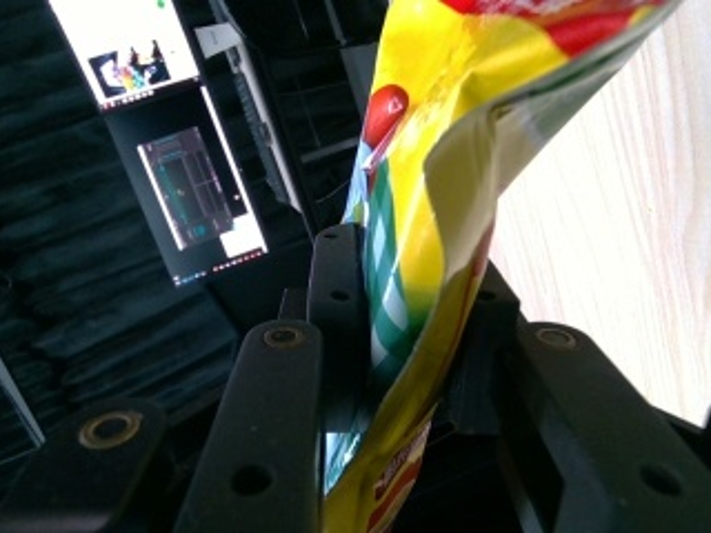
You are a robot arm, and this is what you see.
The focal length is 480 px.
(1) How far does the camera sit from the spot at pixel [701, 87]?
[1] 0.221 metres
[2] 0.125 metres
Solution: [1] 0.221 metres
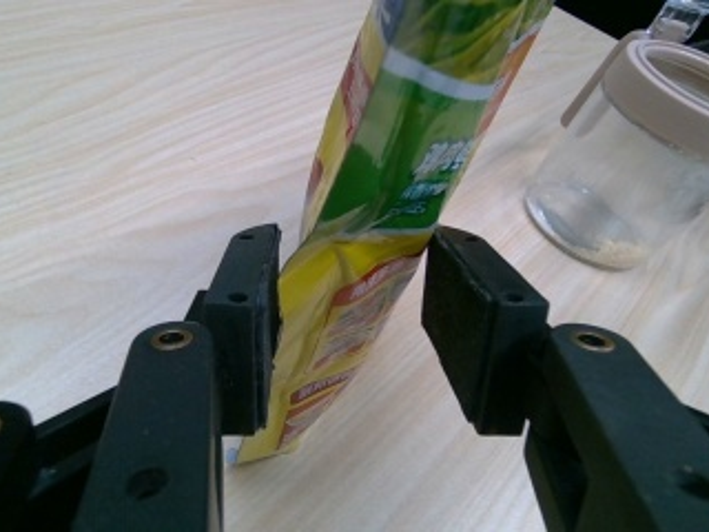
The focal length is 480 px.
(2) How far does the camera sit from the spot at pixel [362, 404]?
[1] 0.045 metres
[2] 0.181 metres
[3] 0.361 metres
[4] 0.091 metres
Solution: [2] 0.181 metres
